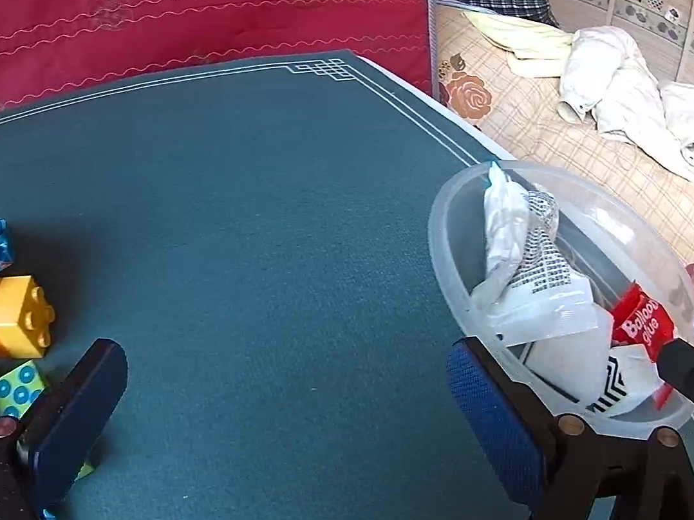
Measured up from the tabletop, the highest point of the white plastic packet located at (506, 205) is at 45mm.
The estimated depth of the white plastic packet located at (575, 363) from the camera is 148mm.
